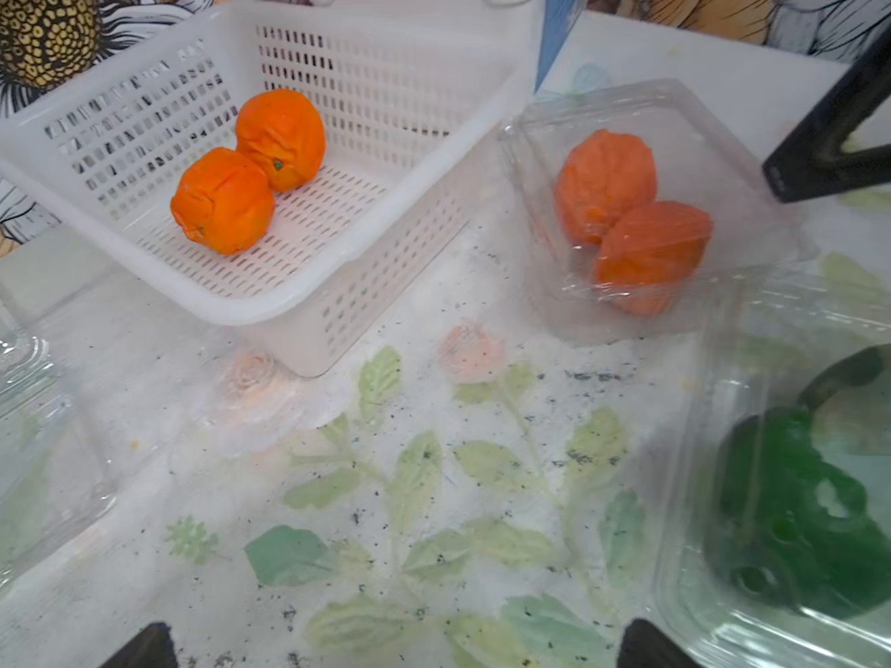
Prompt: If you read the photo like a line of English text, does the orange at (224, 204) come after or before the middle?
Response: Before

Prompt: Would cropping away the right half of this picture keep the container at (860, 573) in view?
Response: No

